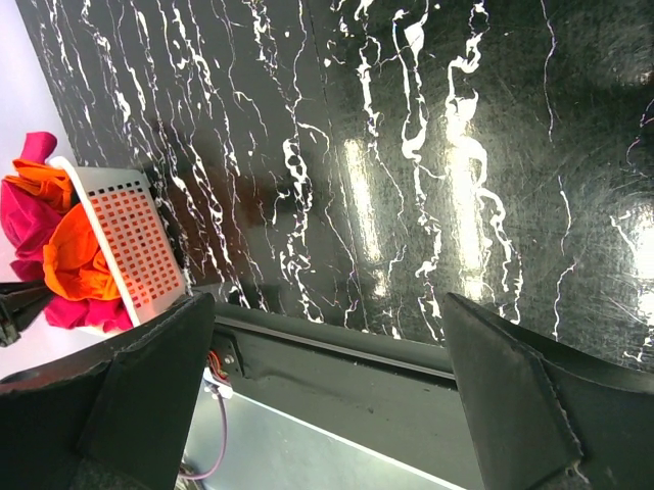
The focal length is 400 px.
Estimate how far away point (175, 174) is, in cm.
52.8
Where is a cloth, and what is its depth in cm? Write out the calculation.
Pixel: (76, 270)
Edge pixels: (45, 273), (99, 250)
Span in pixels = sqrt((99 - 45)^2 + (273 - 250)^2) = 59 px
Physical span ≈ 7.2 cm
Distance from the camera = focal length * physical span / span in pixels = 400 * 7.2 / 59 = 48.8 cm
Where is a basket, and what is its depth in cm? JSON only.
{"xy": [117, 201], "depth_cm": 52.5}
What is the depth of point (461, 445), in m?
0.382
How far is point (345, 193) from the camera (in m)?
0.364
